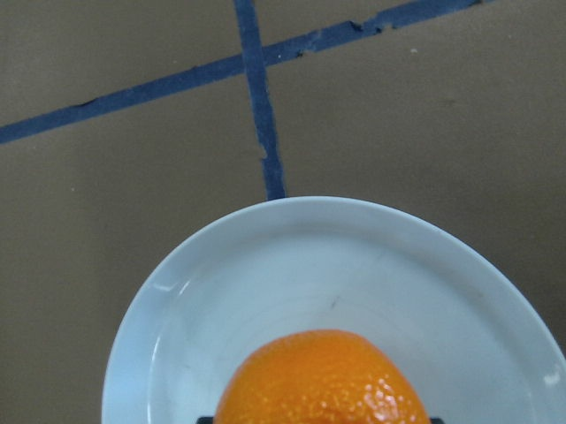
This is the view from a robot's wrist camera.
Between pixel 194,104 and pixel 448,41, the one more in the foreground is pixel 448,41.
Between pixel 418,325 and pixel 198,170, the one more in the foreground is pixel 418,325.
Pixel 230,370 lies at roughly 18.2cm from the camera.
